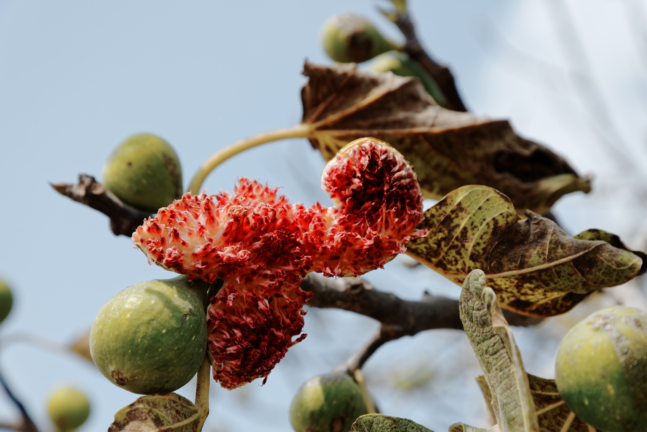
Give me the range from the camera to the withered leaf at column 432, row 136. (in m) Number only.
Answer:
0.290
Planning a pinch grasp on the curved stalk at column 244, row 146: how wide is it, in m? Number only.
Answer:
0.004
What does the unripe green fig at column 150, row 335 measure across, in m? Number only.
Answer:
0.035
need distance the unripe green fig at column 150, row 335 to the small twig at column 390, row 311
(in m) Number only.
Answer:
0.109
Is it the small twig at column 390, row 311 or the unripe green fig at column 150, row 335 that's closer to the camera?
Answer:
unripe green fig
